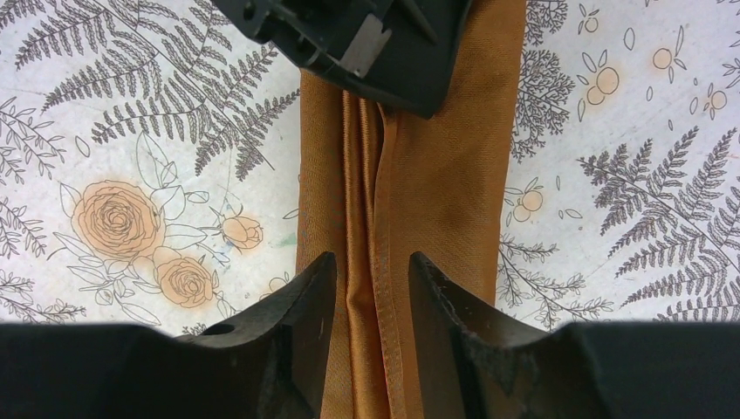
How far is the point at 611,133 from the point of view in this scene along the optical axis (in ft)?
0.554

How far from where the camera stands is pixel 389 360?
0.178 meters

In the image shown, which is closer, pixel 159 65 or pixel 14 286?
pixel 159 65

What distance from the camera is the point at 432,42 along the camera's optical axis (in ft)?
0.372

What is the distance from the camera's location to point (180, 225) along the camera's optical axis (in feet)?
0.575

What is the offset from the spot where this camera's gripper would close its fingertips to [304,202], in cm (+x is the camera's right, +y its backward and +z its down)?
(-2.9, -1.6, -2.3)

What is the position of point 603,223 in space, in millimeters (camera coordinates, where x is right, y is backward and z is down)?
(111, -181, 4)

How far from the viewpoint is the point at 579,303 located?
0.193 m

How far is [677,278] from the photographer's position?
19.1 centimetres

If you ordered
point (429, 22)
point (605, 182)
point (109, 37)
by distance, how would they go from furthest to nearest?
point (605, 182) → point (109, 37) → point (429, 22)

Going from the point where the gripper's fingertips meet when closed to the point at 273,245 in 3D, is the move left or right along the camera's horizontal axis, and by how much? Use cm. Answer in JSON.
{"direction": "left", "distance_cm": 4.7}

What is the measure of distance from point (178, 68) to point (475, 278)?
157mm

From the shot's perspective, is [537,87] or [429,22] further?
[537,87]

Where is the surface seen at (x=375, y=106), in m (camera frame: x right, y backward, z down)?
(0.001, -0.155, -0.044)

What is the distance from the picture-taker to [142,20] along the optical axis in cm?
15.1

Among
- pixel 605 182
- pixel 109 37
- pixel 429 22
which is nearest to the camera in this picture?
pixel 429 22

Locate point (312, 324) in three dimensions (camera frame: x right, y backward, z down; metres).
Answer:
(-0.015, -0.095, 0.028)

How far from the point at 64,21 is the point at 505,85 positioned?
0.179 meters

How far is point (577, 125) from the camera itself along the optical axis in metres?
0.167

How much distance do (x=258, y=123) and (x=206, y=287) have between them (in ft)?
0.278

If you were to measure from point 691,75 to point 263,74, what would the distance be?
0.607 feet

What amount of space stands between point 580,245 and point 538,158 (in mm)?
50

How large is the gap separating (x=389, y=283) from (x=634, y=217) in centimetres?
12.3

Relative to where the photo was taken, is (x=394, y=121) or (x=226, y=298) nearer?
(x=394, y=121)

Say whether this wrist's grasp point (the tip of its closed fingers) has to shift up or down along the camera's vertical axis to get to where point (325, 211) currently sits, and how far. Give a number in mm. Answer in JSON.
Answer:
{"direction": "up", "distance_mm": 19}

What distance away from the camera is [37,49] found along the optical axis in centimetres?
15.3

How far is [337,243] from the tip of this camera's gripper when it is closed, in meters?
0.025
